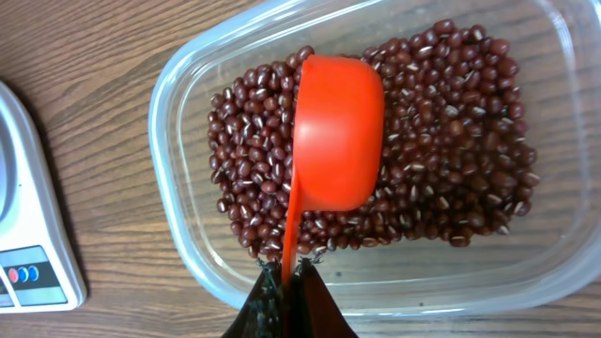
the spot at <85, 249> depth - 259mm
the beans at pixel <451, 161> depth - 131mm
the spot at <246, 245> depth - 150mm
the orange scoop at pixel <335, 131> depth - 97mm
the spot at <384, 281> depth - 179mm
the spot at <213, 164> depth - 151mm
